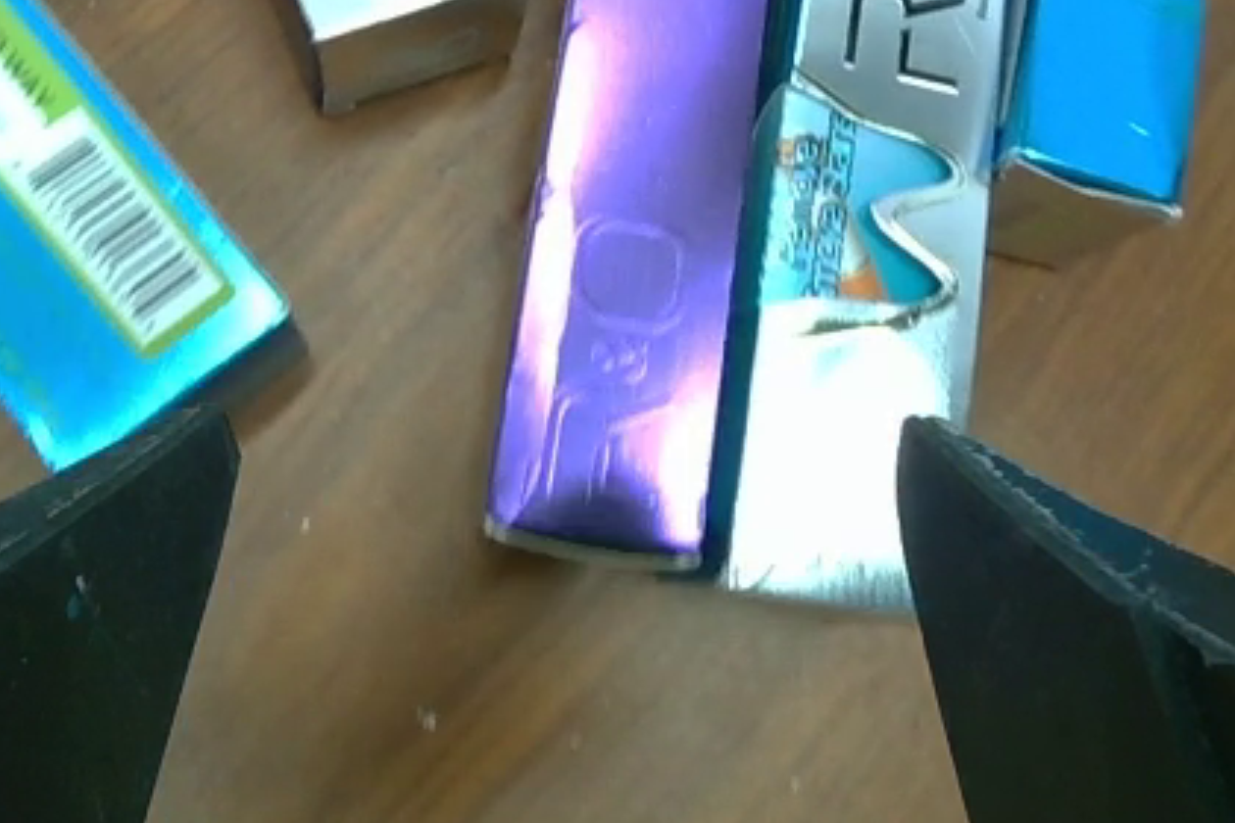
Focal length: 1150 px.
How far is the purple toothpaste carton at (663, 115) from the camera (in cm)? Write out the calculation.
Actual span ≈ 3.9 cm
Edge pixels: (555, 102), (751, 126)
Span in pixels = √((751 − 555)² + (126 − 102)²) = 197 px
Depth = focal length × actual span / span in pixels = 1150 × 3.9 / 197 = 22.8 cm
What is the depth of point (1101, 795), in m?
0.088
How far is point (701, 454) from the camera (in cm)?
20.8
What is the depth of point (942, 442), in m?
0.133
